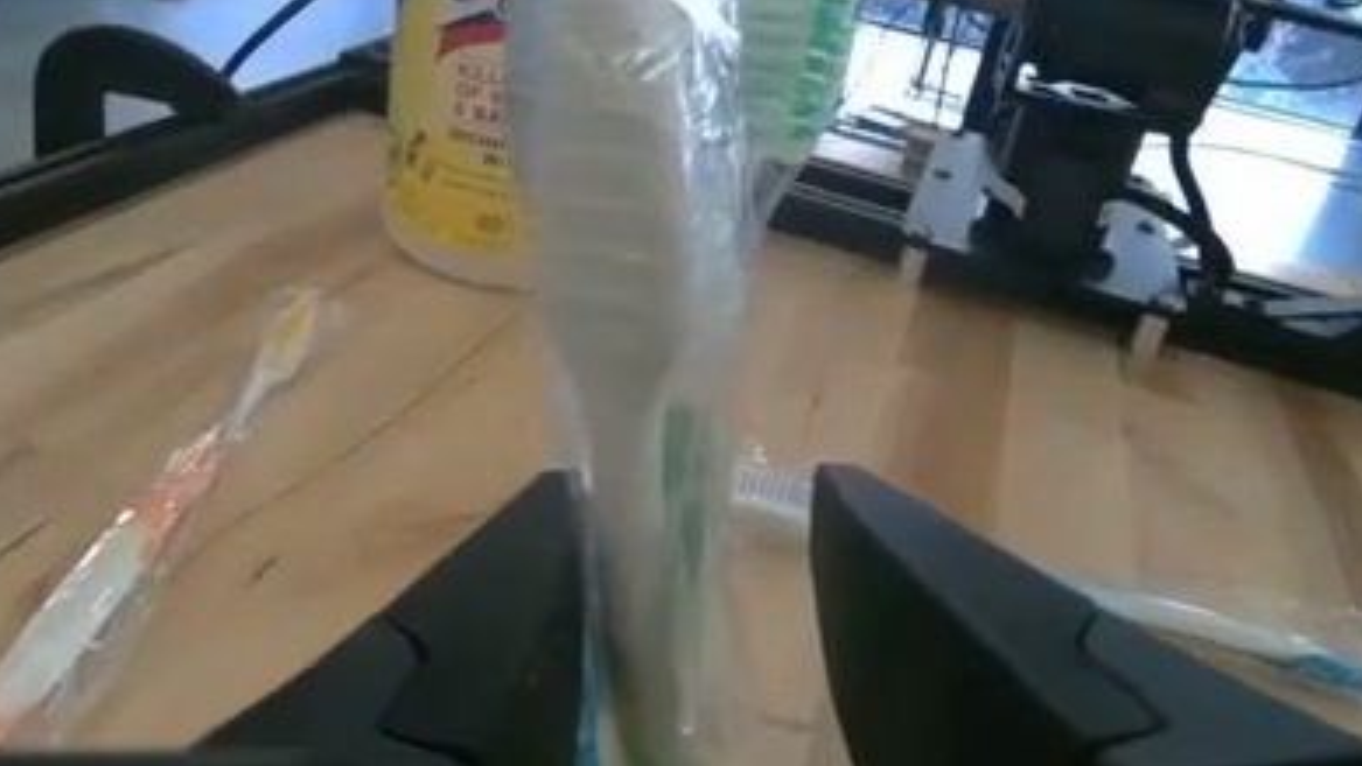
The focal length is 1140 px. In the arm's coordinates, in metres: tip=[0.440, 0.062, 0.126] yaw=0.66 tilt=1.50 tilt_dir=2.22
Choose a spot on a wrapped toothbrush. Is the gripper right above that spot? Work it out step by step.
Wrapped toothbrush: at (652, 292)
Spot straight below the gripper: (711, 498)
Error right in the image ≈ -0.009 m
Error up in the image ≈ 0.003 m
Image right, in the arm's axes = (cos(yaw), sin(yaw)) = (cos(0.66), sin(0.66)) = (0.790, 0.613)
Image up, in the arm's axes = (-sin(yaw), cos(yaw)) = (-0.613, 0.790)
Move = error right · image right + error up · image up = -0.009 · (0.790, 0.613) + 0.003 · (-0.613, 0.790) = (-0.009, -0.003) m
New position = tip + move = (0.440, 0.062) + (-0.009, -0.003) = (0.431, 0.059) m
Length of the move = √((-0.009)² + (-0.003)²) = 0.009 m
Lined up (within 0.02 m)? 0.009 < 0.02, so yes
